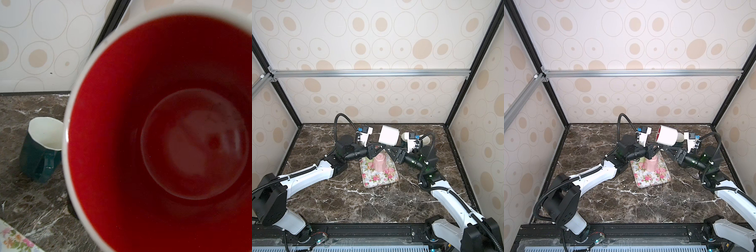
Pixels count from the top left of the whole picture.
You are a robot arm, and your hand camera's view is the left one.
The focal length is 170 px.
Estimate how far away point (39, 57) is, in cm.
51.2
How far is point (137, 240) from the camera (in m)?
0.064
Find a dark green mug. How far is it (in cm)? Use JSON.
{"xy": [41, 152], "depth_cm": 30.2}
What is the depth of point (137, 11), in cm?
58.2
